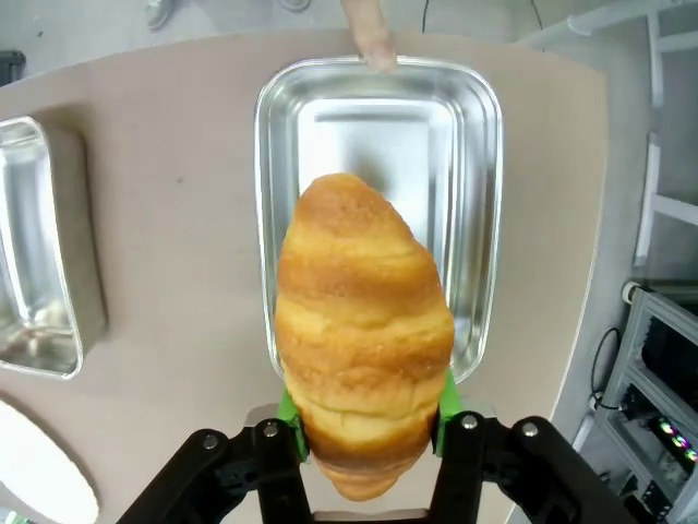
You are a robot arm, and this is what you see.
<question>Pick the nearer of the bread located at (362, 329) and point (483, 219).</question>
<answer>Going with the bread located at (362, 329).</answer>
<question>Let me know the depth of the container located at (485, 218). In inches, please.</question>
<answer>Maybe 8.2 in.</answer>
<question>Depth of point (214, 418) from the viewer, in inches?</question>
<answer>12.0 in from the camera.</answer>
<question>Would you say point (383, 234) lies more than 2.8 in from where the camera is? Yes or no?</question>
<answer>yes</answer>
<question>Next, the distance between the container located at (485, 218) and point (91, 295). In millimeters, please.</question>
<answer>Straight line: 271 mm.</answer>
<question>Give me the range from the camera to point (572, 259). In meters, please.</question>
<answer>Looks like 0.268 m.</answer>
